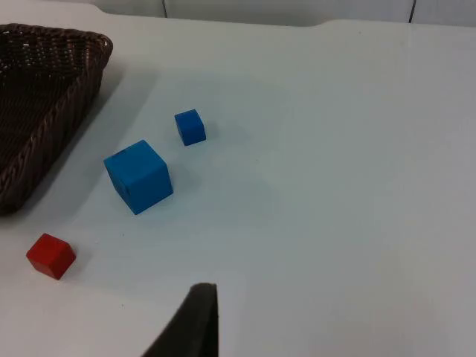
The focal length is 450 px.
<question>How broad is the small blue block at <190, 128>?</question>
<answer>1.3 inches</answer>
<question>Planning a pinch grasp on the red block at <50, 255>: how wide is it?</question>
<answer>1.6 inches</answer>
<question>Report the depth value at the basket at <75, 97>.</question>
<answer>21.0 inches</answer>
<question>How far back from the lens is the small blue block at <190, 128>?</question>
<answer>21.4 inches</answer>
